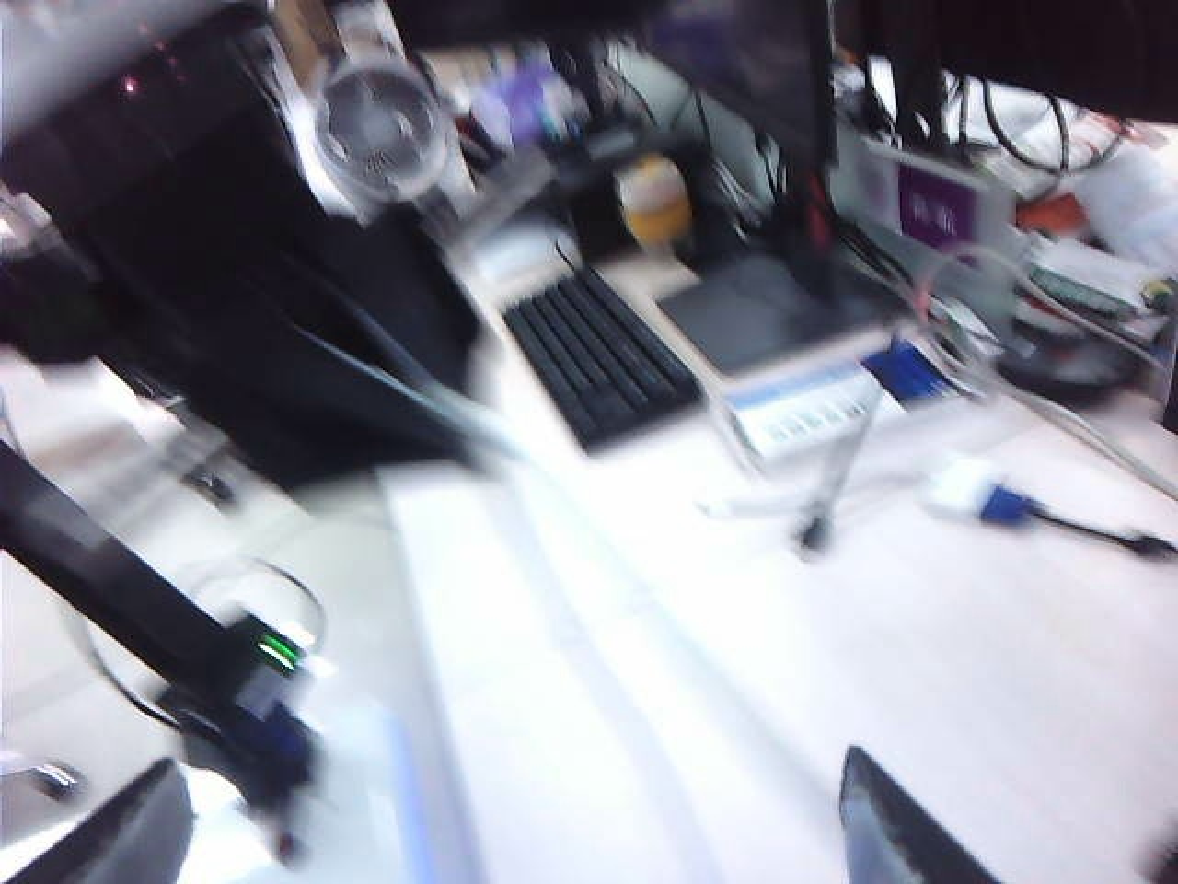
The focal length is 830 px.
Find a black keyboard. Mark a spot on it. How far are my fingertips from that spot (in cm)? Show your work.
Where the fingertips would meet: at (521, 765), depth ≈ 9.6 cm
Black keyboard: at (612, 378), depth ≈ 87.9 cm
Ahead = object depth - fingertip depth = 87.9 - 9.6 = 78.3 cm
Right of the fingertips ≈ 2.2 cm
Down from the fingertips ≈ -10.1 cm
Distance = sqrt(ahead^2 + right^2 + down^2) = sqrt(78.3^2 + 2.2^2 + (-10.1)^2) = 79.0 cm
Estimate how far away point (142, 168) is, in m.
0.203
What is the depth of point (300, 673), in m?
0.564
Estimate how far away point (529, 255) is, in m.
1.276
